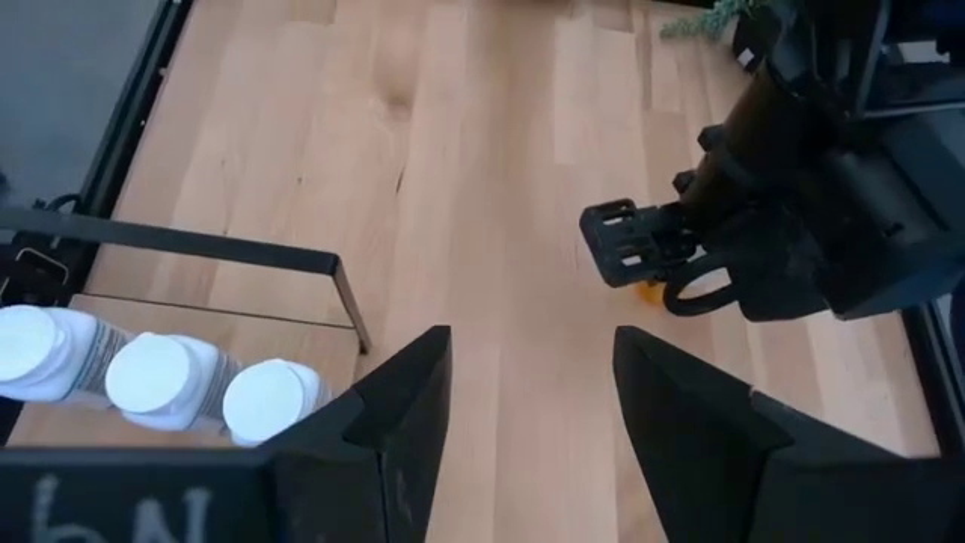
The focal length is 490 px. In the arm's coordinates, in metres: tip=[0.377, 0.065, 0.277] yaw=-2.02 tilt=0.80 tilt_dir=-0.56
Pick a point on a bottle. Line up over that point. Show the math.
Bottle: at (62, 344)
Going straight down, the gripper lands at: (453, 454)
Offset right in the image: about -0.208 m
Offset up in the image: about 0.041 m
Image right, in the arm's axes = (cos(yaw), sin(yaw)) = (cos(-2.02), sin(-2.02)) = (-0.434, -0.901)
Image up, in the arm's axes = (-sin(yaw), cos(yaw)) = (0.901, -0.434)
Move = offset right * image right + offset up * image up = -0.208 * (-0.434, -0.901) + 0.041 * (0.901, -0.434) = (0.127, 0.170) m
New position = tip + move = (0.377, 0.065) + (0.127, 0.170) = (0.504, 0.235) m
Length of the move = sqrt(0.127^2 + 0.170^2) = 0.212 m
Lined up to begin with (within 0.02 m)? 0.212 >= 0.02, so no
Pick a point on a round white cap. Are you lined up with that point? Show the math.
Round white cap: at (153, 370)
Going straight down, the gripper lands at: (453, 454)
Offset right in the image: about -0.159 m
Offset up in the image: about 0.028 m
Image right, in the arm's axes = (cos(yaw), sin(yaw)) = (cos(-2.02), sin(-2.02)) = (-0.434, -0.901)
Image up, in the arm's axes = (-sin(yaw), cos(yaw)) = (0.901, -0.434)
Move = offset right * image right + offset up * image up = -0.159 * (-0.434, -0.901) + 0.028 * (0.901, -0.434) = (0.094, 0.131) m
New position = tip + move = (0.377, 0.065) + (0.094, 0.131) = (0.471, 0.196) m
Length of the move = sqrt(0.094^2 + 0.131^2) = 0.161 m
Lined up (within 0.02 m)? 0.161 >= 0.02, so no
